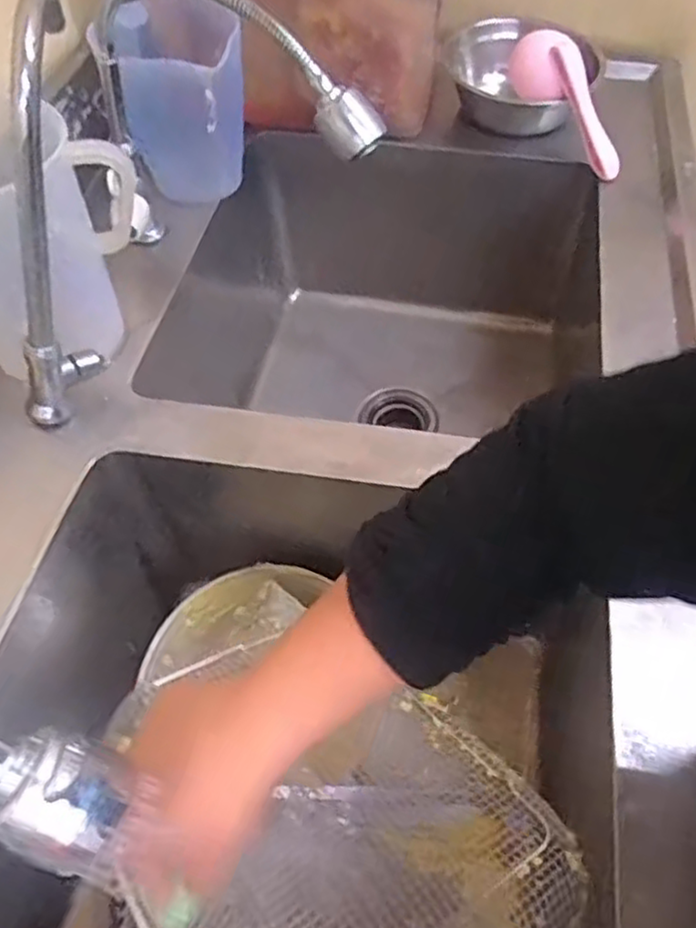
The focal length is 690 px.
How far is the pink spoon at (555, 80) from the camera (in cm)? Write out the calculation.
Edges: (547, 28), (602, 182)
Real size across the line of sight ≈ 20.2 cm
Size in the image = √((602 − 547)² + (182 − 28)²) = 164 px
Depth = focal length × real size / size in the image = 690 × 20.2 / 164 = 85.0 cm
